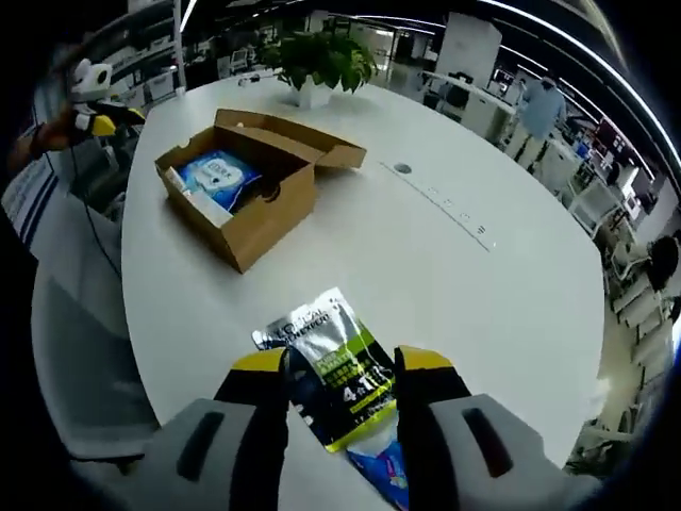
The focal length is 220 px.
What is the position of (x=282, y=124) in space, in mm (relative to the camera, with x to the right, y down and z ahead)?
(-140, -305, 459)

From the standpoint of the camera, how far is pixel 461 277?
0.307 m

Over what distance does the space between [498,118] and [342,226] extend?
3.107m

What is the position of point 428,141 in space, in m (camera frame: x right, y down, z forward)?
(0.258, -0.329, 0.572)

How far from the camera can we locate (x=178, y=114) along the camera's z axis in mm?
695

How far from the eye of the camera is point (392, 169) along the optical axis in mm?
450

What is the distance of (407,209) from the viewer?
381 mm

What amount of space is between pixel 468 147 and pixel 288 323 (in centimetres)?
74.0

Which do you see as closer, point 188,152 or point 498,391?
point 498,391

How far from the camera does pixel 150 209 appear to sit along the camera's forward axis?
13.34 inches

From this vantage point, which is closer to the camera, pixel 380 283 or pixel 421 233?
pixel 380 283

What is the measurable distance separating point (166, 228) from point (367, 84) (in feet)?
3.909

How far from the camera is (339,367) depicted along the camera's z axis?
221 mm

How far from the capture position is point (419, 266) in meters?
0.312

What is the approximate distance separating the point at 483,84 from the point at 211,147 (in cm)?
552.9

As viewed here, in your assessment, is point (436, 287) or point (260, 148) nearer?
point (436, 287)

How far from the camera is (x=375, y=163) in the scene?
1.504ft
